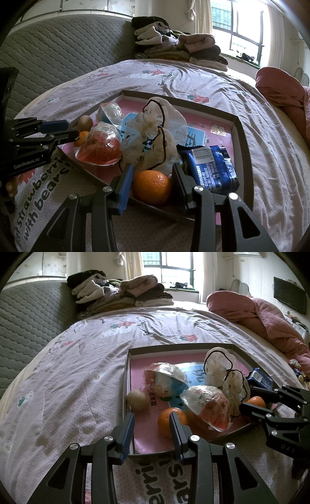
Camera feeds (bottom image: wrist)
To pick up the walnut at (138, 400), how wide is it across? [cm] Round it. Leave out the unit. 3
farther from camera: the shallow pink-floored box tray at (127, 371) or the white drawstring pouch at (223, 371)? shallow pink-floored box tray
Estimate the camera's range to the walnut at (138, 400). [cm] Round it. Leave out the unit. 16
